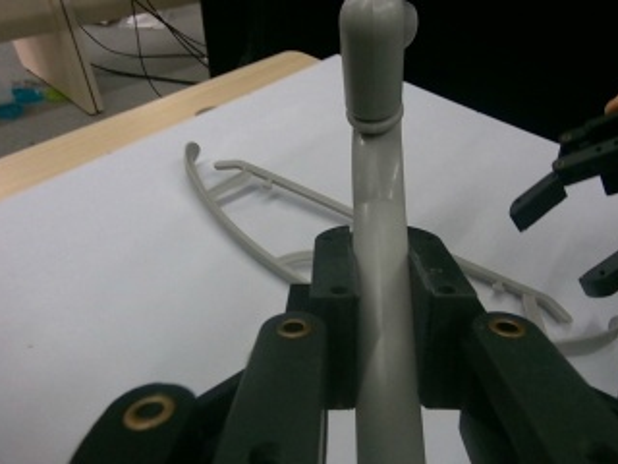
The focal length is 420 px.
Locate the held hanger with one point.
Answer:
(375, 240)

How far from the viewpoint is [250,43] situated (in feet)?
4.833

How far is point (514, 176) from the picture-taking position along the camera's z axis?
1.527ft

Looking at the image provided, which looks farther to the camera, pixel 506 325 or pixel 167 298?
pixel 167 298

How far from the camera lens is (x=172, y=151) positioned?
0.463 metres

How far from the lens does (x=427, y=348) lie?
78mm

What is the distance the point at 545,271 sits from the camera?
1.209 feet

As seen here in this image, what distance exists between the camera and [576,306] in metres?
0.342

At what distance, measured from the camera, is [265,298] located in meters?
0.335

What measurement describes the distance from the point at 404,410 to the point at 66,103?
2045 millimetres

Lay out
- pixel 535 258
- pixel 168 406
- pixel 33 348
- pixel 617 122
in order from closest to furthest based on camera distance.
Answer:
pixel 168 406
pixel 617 122
pixel 33 348
pixel 535 258

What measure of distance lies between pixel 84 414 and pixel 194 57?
6.895 feet

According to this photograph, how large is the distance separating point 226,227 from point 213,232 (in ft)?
0.046

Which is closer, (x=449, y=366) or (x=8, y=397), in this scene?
(x=449, y=366)

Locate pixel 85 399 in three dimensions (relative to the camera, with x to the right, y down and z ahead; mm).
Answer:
(-141, 106, 275)

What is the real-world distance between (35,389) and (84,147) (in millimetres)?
302

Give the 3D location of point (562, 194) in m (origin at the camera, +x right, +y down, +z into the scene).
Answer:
(0.172, -0.026, 0.271)

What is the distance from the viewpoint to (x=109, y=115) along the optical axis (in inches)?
66.97
